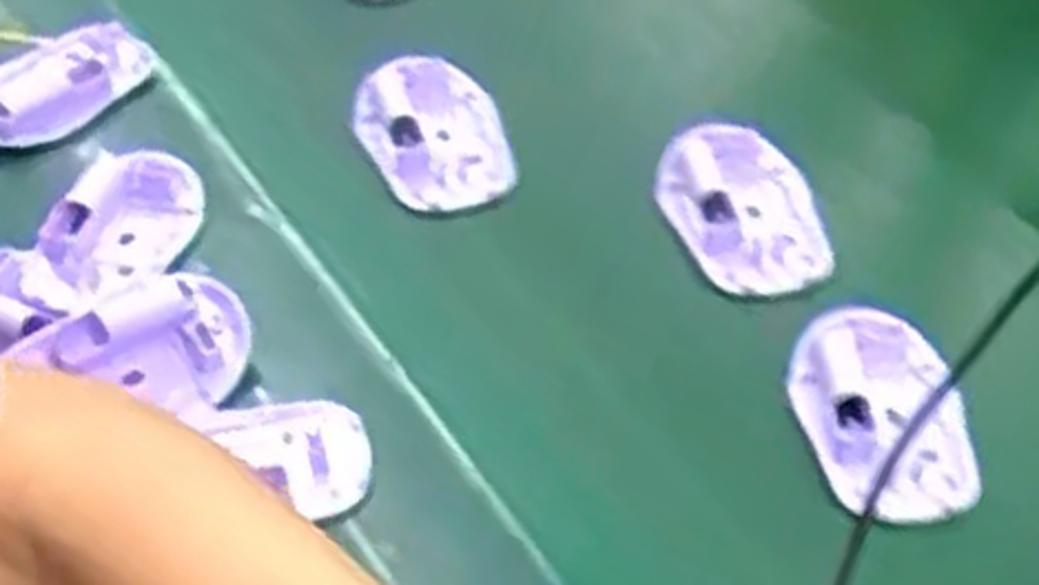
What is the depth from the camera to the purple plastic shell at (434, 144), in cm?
68.2
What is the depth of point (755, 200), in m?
0.640
